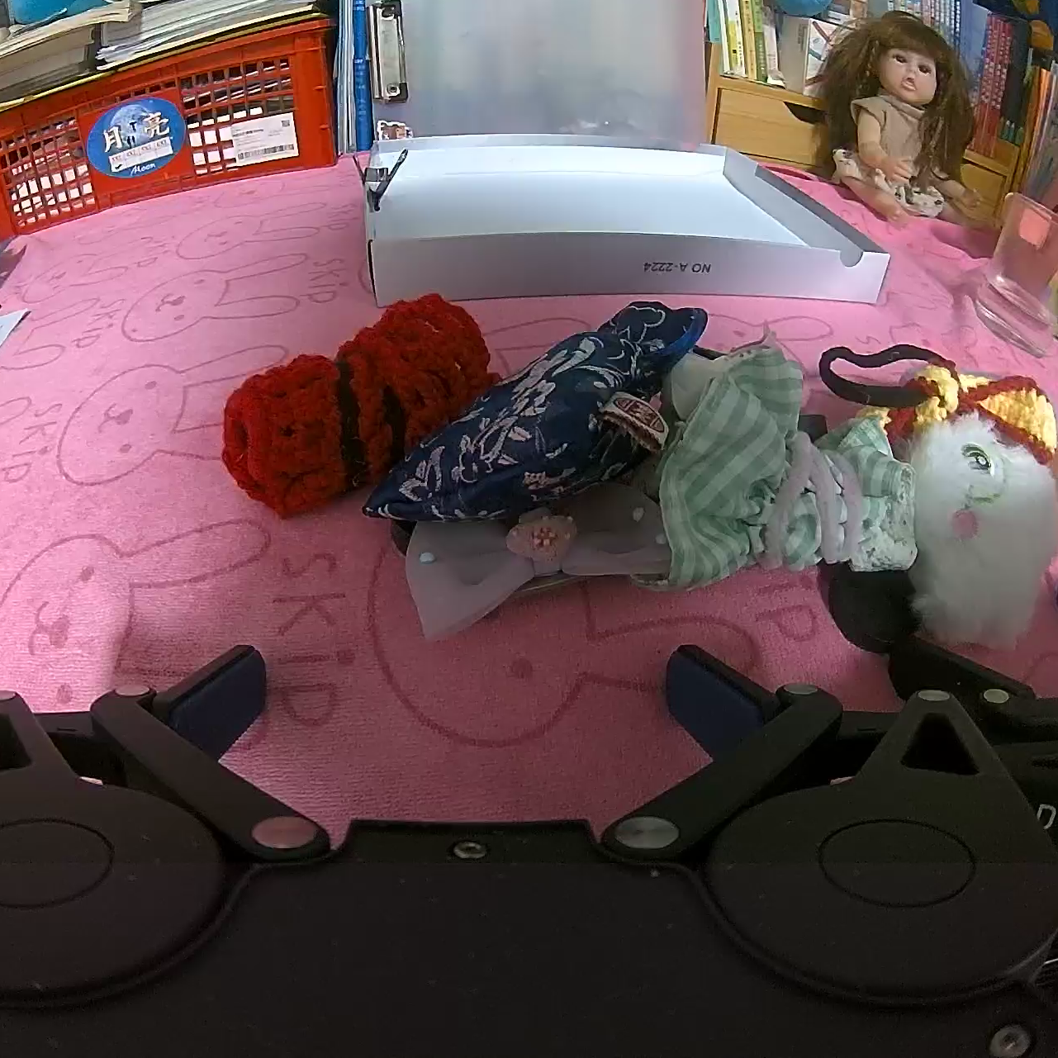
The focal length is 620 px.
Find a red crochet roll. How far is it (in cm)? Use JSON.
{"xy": [313, 429], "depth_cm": 17.0}
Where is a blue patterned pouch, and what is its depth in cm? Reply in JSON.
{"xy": [533, 440], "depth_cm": 13.2}
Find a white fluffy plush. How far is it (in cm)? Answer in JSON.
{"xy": [978, 582], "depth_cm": 13.9}
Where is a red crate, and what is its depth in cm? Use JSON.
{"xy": [28, 154], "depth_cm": 41.6}
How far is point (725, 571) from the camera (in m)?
0.147
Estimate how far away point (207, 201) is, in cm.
43.9
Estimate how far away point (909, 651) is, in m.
0.137
